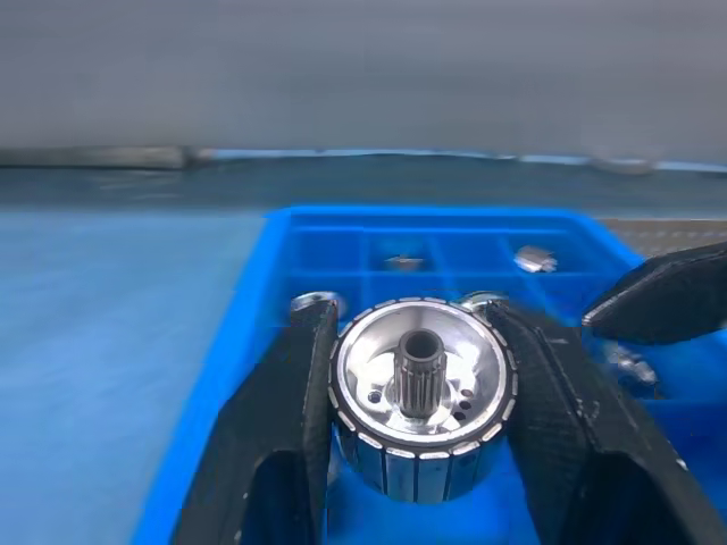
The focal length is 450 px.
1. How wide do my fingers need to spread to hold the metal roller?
3 cm
